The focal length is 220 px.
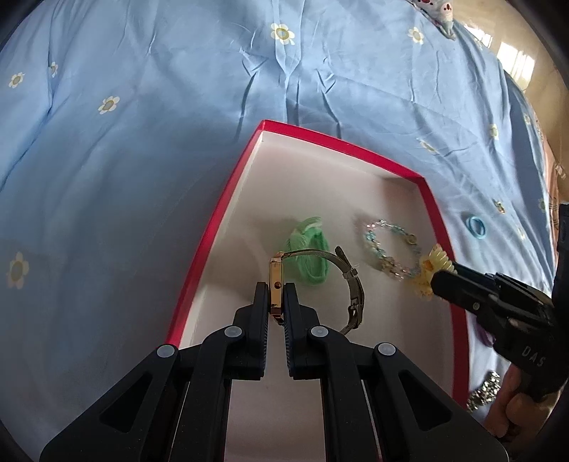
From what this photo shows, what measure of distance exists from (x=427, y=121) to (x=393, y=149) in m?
0.190

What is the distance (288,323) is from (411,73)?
20.25 inches

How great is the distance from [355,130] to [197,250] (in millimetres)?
263

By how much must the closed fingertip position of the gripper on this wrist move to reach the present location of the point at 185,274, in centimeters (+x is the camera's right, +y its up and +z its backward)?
(-6.1, 0.7, -0.9)

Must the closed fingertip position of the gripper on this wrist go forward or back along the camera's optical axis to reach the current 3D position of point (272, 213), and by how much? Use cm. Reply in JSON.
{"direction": "forward", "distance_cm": 4.4}

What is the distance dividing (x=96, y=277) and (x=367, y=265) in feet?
0.721

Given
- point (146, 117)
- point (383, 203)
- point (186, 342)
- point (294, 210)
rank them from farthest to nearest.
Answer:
point (146, 117), point (383, 203), point (294, 210), point (186, 342)

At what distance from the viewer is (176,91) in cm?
27.5

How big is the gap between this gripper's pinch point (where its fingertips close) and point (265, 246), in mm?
38

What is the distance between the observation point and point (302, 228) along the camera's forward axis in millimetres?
156

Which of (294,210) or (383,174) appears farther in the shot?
(383,174)

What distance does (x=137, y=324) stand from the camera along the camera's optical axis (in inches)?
4.51

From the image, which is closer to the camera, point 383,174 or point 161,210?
point 161,210

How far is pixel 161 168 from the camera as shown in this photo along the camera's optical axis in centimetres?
19.9

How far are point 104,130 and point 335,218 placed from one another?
0.340 meters

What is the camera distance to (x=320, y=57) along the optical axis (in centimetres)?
28.3

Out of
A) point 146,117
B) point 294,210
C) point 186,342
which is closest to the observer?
point 186,342

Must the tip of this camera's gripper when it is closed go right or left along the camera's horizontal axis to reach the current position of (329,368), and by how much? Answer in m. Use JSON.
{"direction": "right", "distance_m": 0.018}

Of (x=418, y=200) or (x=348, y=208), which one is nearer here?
(x=348, y=208)

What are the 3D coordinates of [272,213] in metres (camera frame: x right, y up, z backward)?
(-0.002, 0.017, -0.176)

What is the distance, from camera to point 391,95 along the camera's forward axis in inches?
12.56

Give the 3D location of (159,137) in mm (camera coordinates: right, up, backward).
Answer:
(-144, 122, -230)

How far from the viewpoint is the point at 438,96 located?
0.308 metres

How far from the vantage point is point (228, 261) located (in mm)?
145

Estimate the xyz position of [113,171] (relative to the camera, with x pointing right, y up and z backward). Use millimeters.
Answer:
(-180, 70, -190)

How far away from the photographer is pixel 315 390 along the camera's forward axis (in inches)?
4.20

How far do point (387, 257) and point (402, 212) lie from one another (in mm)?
72
